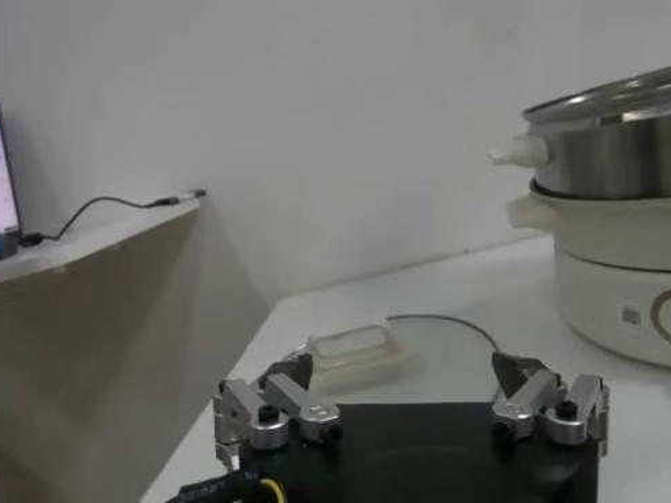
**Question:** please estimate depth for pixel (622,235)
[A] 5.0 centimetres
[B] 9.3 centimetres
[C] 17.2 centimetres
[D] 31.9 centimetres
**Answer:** D

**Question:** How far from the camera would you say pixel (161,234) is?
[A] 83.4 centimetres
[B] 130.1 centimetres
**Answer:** A

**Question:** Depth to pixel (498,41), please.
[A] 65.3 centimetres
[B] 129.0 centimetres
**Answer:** A

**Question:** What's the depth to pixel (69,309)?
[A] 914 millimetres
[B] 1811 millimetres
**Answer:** A

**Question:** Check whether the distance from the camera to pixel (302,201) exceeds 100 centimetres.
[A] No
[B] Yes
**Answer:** A

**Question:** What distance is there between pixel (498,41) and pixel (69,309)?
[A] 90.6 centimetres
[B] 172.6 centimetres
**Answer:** A

